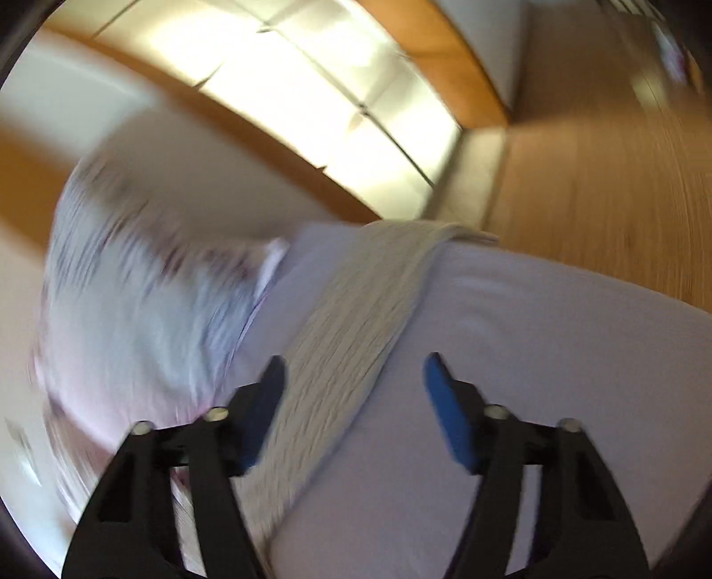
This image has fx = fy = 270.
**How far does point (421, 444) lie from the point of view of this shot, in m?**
about 0.129 m

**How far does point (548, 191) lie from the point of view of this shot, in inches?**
about 32.2 in

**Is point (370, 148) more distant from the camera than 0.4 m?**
yes

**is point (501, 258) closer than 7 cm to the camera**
no

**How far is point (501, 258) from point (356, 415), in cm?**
about 13.3 cm

